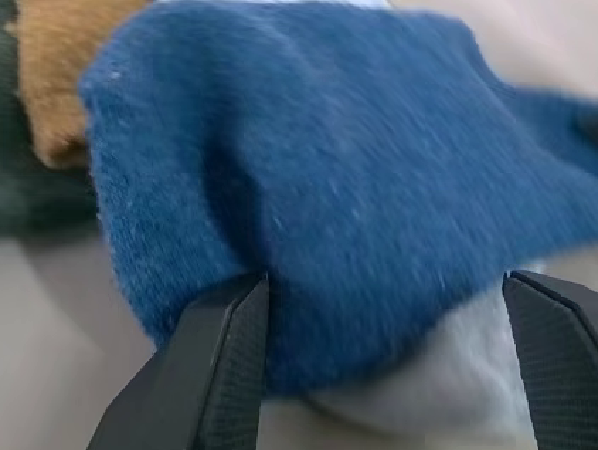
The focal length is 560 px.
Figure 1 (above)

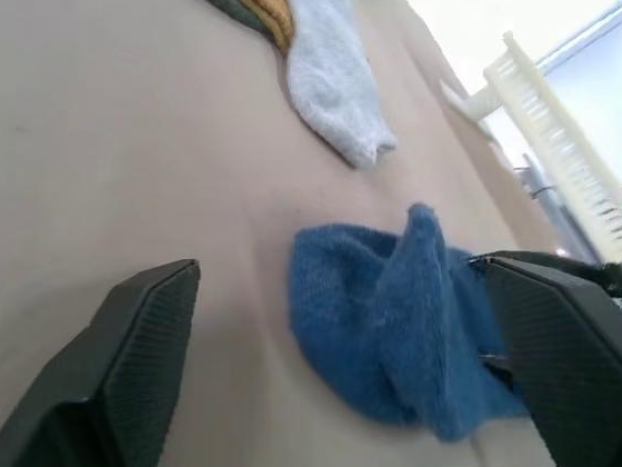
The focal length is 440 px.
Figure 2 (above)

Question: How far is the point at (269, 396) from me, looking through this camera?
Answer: 0.119 m.

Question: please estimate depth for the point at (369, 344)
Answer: 0.138 m.

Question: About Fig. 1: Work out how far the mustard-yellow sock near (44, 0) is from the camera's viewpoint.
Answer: 0.146 m.

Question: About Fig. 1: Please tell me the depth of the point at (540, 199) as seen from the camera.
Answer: 0.137 m.

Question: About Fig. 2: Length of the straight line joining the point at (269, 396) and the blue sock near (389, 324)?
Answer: 0.042 m.

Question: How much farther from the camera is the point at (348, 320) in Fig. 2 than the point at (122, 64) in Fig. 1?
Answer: 0.038 m.

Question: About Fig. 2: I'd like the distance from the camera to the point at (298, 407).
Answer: 0.124 m.

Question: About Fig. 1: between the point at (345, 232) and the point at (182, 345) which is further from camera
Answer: The point at (345, 232).

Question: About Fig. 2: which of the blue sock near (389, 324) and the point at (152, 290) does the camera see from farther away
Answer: The blue sock near (389, 324).

